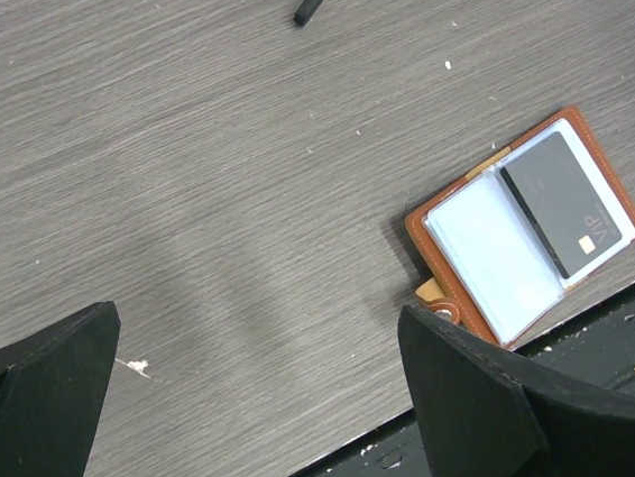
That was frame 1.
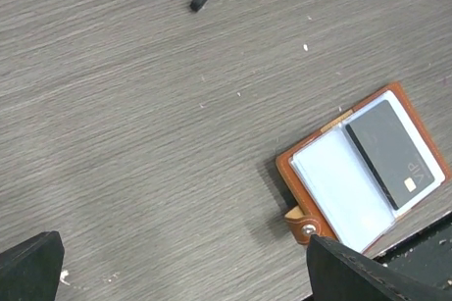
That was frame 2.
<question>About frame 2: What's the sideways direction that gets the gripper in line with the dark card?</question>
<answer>Right</answer>
